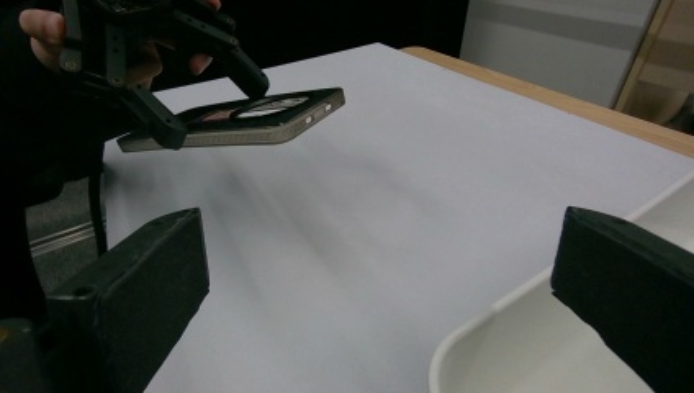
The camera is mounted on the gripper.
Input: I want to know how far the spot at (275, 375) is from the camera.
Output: 196 mm
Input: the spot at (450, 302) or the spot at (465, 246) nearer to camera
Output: the spot at (450, 302)
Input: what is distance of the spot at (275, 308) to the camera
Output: 231 mm
